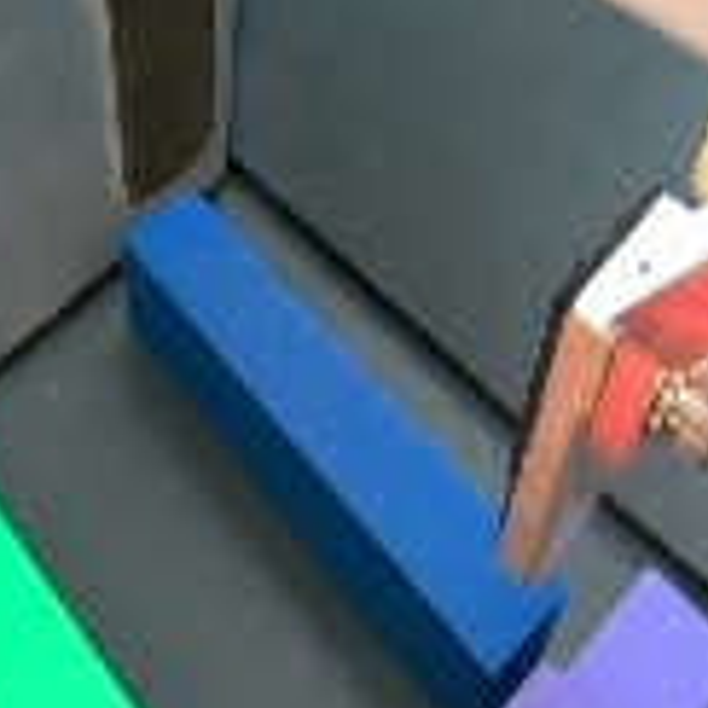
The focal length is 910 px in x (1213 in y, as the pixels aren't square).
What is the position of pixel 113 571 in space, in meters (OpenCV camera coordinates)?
(-0.089, 0.060, 0.325)

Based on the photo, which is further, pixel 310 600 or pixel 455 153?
pixel 455 153

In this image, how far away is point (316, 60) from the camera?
1.405 ft

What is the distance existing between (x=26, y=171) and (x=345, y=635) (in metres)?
0.197

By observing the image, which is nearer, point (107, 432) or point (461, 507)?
point (461, 507)

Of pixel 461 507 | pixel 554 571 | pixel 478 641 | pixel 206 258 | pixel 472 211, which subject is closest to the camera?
pixel 478 641

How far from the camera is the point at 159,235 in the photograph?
14.48 inches

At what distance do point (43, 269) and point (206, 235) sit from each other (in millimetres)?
72

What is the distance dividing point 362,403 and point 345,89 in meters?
0.138

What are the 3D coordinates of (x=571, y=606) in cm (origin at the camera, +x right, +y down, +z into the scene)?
(7.9, 6.9, 33.2)

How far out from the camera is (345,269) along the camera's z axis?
0.419 metres

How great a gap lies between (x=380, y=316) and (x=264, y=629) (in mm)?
129

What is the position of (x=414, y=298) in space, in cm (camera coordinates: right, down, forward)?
(2.5, -1.7, 39.5)

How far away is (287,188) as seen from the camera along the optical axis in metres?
0.429

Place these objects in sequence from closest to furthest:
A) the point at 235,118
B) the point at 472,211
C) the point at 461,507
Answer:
1. the point at 461,507
2. the point at 472,211
3. the point at 235,118

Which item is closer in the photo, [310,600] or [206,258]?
[310,600]

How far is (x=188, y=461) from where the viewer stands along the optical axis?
0.355 m

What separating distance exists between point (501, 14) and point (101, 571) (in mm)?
231

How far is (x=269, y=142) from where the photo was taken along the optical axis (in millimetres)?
436

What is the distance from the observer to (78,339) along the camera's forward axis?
38.6 cm

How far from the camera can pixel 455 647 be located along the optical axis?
0.284 m

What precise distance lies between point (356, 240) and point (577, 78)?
10.2 centimetres

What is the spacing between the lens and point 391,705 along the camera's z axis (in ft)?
1.001
